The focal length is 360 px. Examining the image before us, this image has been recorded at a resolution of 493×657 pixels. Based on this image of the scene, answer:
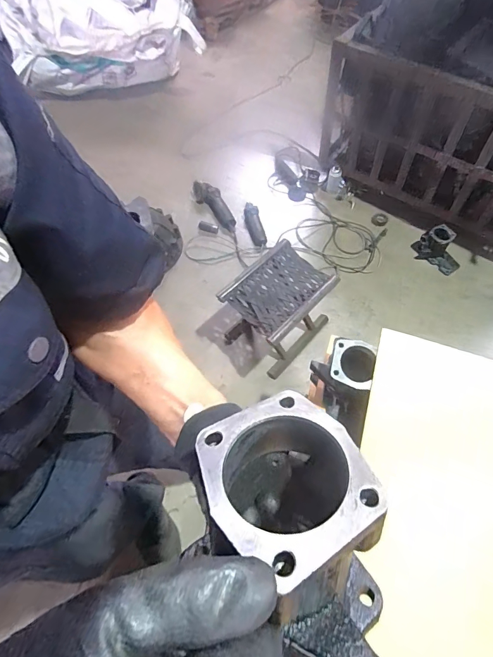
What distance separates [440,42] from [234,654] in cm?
162.1

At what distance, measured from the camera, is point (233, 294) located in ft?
3.781

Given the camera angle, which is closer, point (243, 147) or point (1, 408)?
point (1, 408)

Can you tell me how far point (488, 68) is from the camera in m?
0.961

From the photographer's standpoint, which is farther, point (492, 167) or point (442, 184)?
point (442, 184)

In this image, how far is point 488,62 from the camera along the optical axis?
3.128 ft

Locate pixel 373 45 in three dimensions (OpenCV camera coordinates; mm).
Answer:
(484, -1088, 1153)

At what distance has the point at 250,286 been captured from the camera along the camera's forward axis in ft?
3.770

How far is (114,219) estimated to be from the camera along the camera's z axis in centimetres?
28.3

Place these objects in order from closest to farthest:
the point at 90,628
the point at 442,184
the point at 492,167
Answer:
the point at 90,628 < the point at 492,167 < the point at 442,184

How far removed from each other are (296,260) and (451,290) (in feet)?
2.423

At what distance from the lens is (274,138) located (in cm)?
188.9

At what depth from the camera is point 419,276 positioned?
146.3 centimetres

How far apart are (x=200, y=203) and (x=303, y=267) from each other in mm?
759

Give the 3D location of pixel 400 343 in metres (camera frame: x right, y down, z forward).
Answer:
(0.305, 0.020, 0.692)

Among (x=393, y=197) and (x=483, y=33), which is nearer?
(x=483, y=33)

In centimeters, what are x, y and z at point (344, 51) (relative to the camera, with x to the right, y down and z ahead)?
(39.3, -112.2, 123.4)

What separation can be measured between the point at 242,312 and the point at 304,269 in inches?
9.75

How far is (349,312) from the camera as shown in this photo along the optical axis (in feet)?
4.657

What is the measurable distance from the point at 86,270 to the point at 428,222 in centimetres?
160.8

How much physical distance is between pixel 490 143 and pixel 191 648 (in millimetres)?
1504

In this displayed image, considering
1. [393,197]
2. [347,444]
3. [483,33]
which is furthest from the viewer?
[393,197]

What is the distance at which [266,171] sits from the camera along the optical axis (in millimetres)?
1722
